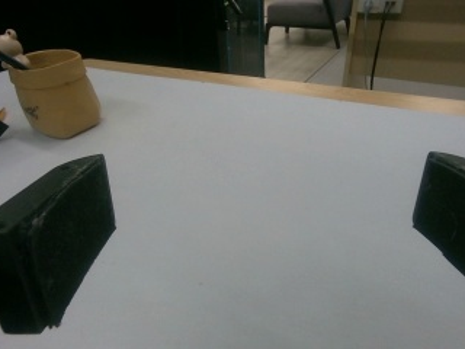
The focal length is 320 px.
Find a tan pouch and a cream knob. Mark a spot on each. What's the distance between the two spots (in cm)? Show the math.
Tan pouch: pixel (53, 90), depth ~ 31.6 cm
Cream knob: pixel (6, 41), depth ~ 31.0 cm
Offset across the image ~ 6.4 cm
Depth offset = 31.6 - 31.0 = 0.6 cm
Total distance = sqrt(offset across the image**2 + depth offset**2) = sqrt(6.4**2 + 0.6**2) = 6.4 cm
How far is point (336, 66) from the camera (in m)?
2.75
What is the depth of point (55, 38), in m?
1.14
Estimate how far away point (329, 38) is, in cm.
359.7
